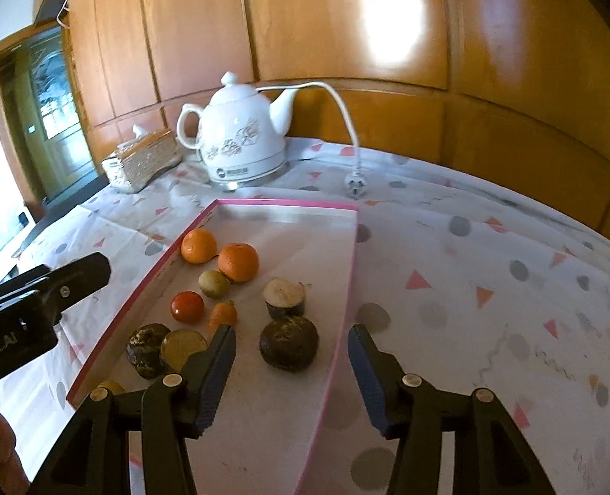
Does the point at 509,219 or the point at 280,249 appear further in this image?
the point at 509,219

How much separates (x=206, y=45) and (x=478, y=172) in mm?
638

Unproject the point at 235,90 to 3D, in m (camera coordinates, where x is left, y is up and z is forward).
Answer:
(0.109, 0.257, 0.358)

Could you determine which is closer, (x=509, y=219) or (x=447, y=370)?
(x=447, y=370)

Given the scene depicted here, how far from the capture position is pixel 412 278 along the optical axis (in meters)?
0.242

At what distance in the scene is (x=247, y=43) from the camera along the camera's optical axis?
0.415 m

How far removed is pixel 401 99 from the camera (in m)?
0.374

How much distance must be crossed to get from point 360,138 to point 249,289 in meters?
0.362

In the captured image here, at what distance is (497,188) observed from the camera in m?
0.352

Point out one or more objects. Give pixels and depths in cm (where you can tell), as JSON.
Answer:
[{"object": "patterned tablecloth", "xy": [487, 285], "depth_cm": 23.2}, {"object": "red tomato", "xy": [187, 307], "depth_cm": 20.1}, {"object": "pink-rimmed tray", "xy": [348, 269]}, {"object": "small green fruit", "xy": [213, 283], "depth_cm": 22.3}, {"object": "small carrot", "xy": [223, 313], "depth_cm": 19.7}]

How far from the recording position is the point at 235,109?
355 millimetres

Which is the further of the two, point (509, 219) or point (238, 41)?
point (238, 41)

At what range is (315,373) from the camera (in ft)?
0.568

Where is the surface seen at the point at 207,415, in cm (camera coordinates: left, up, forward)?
(3.1, -5.4, 6.6)

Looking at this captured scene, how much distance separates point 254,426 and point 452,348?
0.544 feet

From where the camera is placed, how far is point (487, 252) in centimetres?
26.9

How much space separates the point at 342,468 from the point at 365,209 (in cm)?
27.7

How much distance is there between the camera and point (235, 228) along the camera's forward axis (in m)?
0.318
